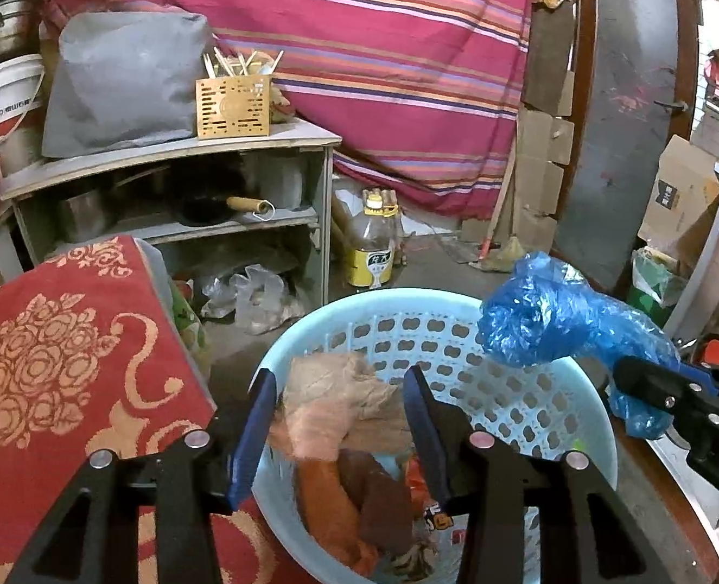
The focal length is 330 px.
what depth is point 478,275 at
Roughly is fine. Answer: 134 cm
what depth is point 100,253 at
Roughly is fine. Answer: 31 cm
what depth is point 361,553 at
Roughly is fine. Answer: 23 cm
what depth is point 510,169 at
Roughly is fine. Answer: 133 cm
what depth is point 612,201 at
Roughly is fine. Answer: 114 cm
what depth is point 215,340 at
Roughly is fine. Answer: 87 cm
